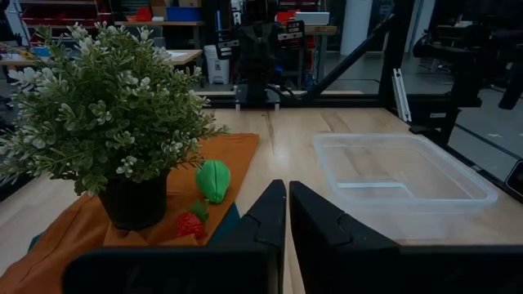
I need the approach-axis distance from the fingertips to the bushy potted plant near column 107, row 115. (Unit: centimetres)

10.7

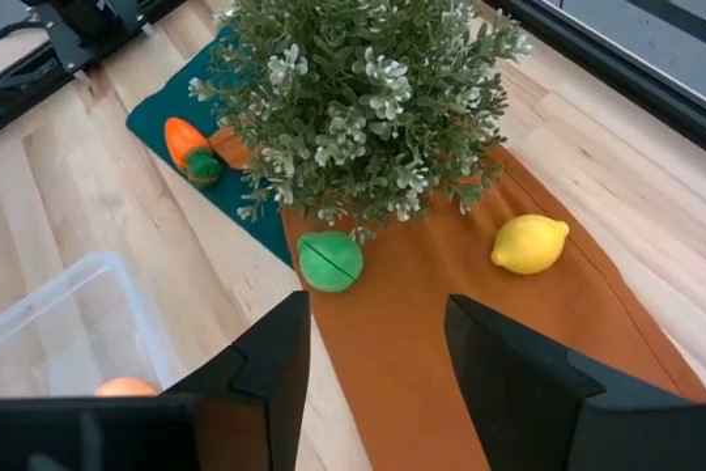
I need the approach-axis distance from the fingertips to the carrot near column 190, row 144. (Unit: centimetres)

33.6

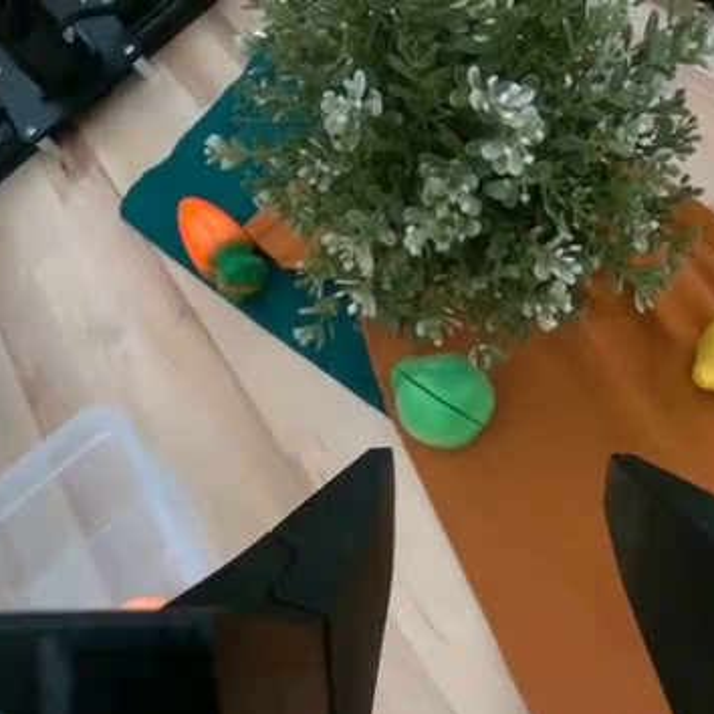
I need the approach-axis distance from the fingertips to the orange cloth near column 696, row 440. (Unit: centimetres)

19.3

